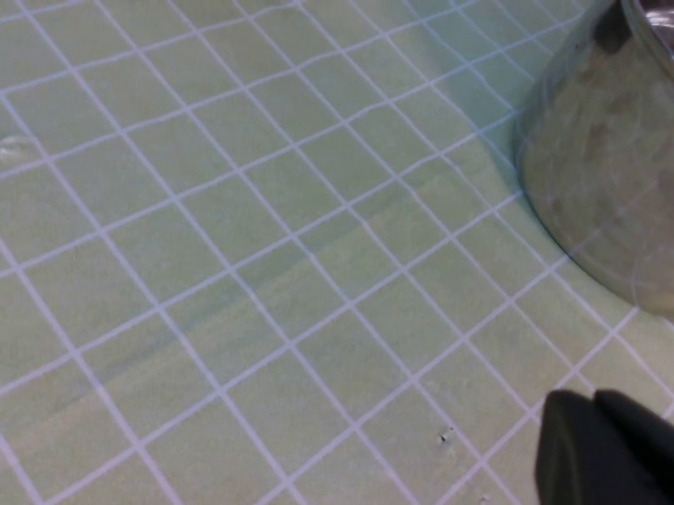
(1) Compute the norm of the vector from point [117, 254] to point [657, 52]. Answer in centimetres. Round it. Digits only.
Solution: 25
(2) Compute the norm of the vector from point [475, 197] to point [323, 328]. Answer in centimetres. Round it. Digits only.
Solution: 13
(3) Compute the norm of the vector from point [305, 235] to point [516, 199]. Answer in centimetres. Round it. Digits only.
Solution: 14
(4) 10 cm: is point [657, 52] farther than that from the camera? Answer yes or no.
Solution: Yes.
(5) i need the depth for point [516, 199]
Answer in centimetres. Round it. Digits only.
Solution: 38
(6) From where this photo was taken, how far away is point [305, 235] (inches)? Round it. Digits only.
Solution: 13
